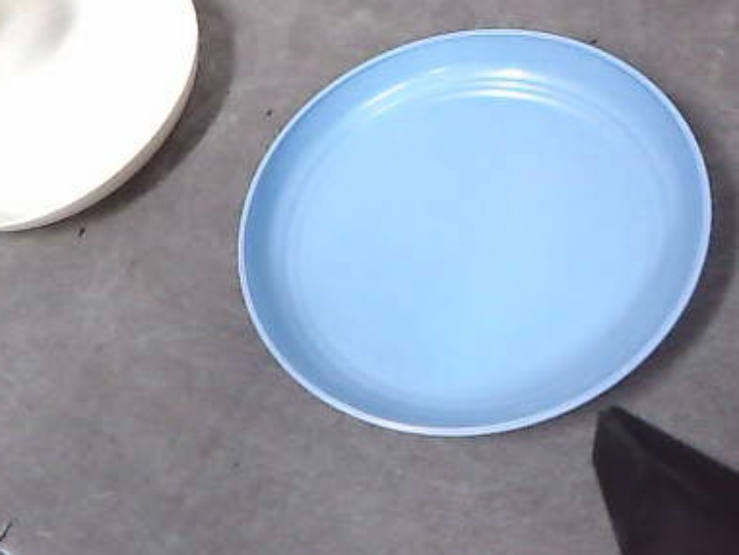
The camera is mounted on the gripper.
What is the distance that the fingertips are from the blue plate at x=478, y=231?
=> The fingertips are 28.2 centimeters from the blue plate at x=478, y=231.
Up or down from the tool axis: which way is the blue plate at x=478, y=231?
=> In the gripper's own frame, the vertical direction toward the blue plate at x=478, y=231 is down.
